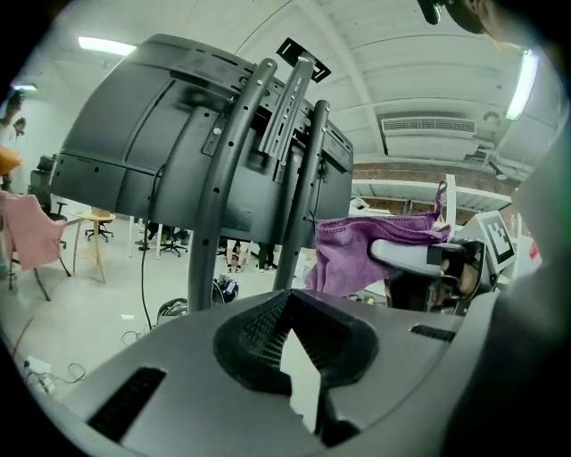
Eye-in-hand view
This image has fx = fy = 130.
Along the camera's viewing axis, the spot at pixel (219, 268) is 223.4 centimetres out.
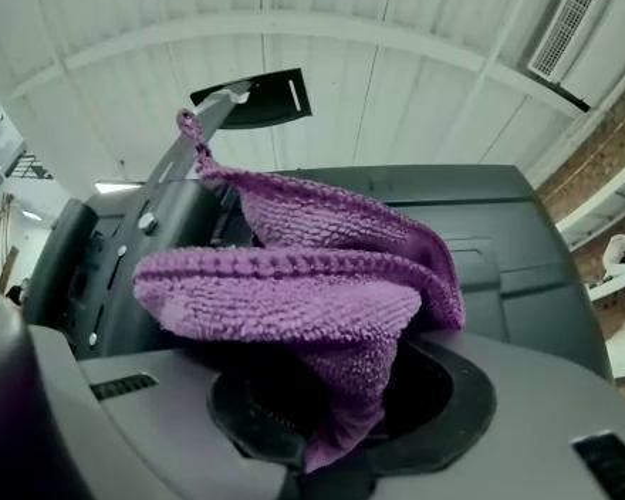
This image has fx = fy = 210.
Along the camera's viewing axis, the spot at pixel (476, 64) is 71.5 centimetres out.
